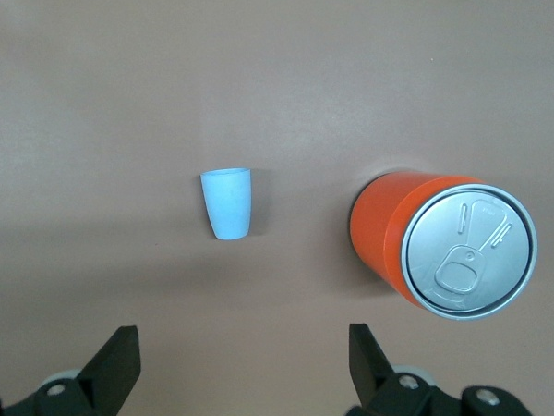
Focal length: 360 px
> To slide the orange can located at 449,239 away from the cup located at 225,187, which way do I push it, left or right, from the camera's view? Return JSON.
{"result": "right"}
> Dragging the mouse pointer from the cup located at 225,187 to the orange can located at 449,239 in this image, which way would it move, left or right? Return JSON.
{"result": "right"}
